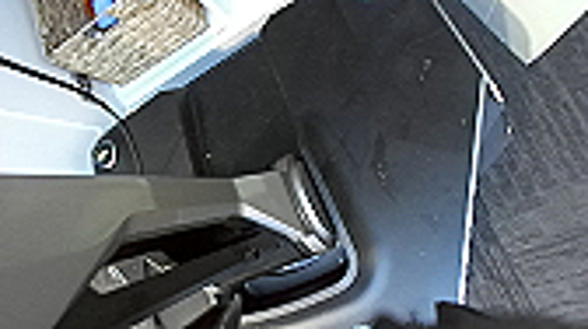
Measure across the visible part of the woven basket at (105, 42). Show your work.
True size ≈ 31.1 cm
Edge pixels: (47, 42), (183, 42)
Apparent size = 183 - 47 = 136 px
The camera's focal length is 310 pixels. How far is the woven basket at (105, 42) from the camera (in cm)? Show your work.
Distance from the camera = focal length × true size / apparent size = 310 × 31.1 / 136 = 70.9 cm
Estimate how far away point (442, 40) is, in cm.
38.3
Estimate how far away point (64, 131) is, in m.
0.660
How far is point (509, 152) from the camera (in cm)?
58.6
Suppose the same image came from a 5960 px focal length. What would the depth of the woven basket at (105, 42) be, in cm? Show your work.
Distance from the camera = focal length × true size / apparent size = 5960 × 31.1 / 136 = 1362.9 cm
